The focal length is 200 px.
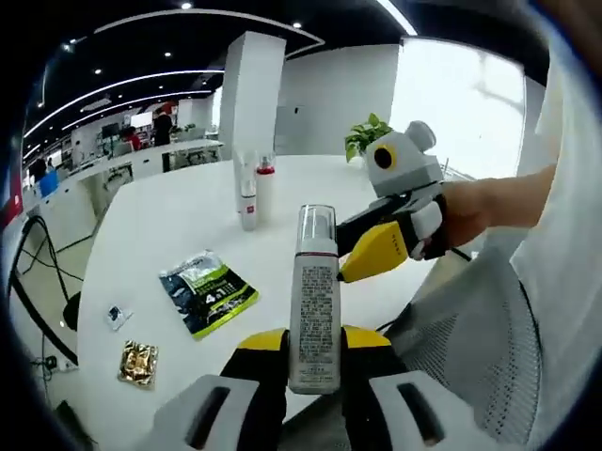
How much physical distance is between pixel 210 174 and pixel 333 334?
916 millimetres

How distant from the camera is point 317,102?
8.909 ft

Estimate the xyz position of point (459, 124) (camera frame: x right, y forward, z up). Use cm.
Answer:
(178.5, 157.7, 135.6)

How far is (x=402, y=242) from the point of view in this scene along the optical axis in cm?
11.6

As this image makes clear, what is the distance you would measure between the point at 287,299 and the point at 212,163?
3.333ft

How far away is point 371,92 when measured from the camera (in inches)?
84.19

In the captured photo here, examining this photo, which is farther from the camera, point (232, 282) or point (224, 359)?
point (232, 282)

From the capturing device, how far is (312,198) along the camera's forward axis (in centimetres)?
64.2

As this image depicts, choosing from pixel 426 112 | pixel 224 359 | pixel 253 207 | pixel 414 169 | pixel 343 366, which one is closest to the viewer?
pixel 343 366

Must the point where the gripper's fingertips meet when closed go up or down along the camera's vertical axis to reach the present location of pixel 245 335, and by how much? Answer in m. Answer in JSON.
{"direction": "down", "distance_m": 0.073}

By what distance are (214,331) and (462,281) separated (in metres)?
0.348

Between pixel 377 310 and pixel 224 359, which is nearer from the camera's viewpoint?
pixel 224 359

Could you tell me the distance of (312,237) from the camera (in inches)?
4.72

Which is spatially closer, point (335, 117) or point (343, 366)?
point (343, 366)

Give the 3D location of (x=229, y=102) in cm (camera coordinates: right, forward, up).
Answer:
(-115.0, 219.8, 193.5)

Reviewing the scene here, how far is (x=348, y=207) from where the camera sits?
2.028 feet

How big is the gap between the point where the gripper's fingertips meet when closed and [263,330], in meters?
0.140

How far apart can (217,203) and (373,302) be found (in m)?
0.491

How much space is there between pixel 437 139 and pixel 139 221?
277.9 centimetres

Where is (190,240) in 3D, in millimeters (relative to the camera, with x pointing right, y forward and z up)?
(-255, 369, -5)

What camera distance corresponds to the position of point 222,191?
0.627 metres

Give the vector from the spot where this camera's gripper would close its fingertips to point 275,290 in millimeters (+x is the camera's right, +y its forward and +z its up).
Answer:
(-51, 169, -31)

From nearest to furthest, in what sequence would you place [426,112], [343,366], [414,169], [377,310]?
1. [343,366]
2. [414,169]
3. [377,310]
4. [426,112]

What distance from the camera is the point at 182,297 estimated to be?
0.244 meters

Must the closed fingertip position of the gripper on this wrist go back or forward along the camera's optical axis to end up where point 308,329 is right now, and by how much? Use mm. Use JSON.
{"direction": "back", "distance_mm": 33}

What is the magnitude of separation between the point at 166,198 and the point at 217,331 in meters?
0.558

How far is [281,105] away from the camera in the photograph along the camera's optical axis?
316.1cm
